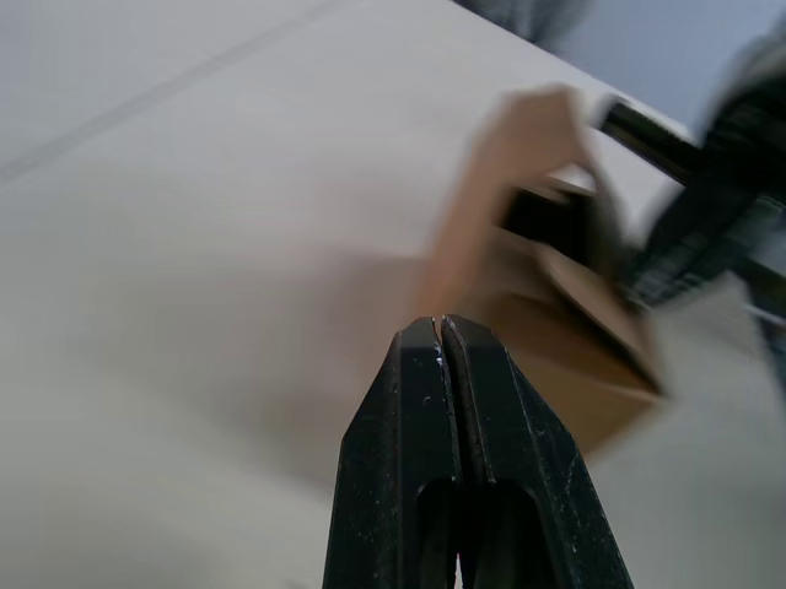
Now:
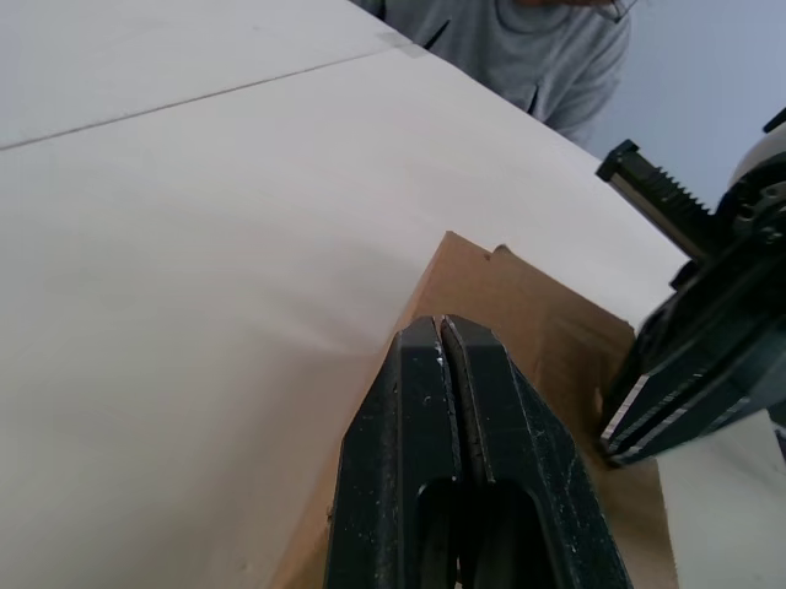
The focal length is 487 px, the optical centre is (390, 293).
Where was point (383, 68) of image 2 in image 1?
[376, 8]
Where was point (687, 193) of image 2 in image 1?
moved
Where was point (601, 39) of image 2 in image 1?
out of view
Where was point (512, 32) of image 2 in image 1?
out of view
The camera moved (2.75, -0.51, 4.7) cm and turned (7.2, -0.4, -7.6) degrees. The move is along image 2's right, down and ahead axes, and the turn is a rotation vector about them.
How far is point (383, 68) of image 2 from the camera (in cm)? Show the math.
In image 1: (376, 8)
Lens distortion: small
Corrected for the turn = (376, 8) rotated by (-7.2, 0.4, 7.6) degrees = (412, 86)
Parallax in x = 412 - 383 = 29 px
Pixels from centre = 412 - 390 = 22 px
Depth = (focal length * move right - pixels from centre * move ahead) / parallax = (487 * 2.75 - 22 * 4.7) / 29 = (1339.25 - 103.4) / 29 = 1235.85 / 29 = 42.6 cm
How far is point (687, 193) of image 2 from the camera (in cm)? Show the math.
In image 1: it moved, so can't triangulate
Depth ~ 15.2 cm
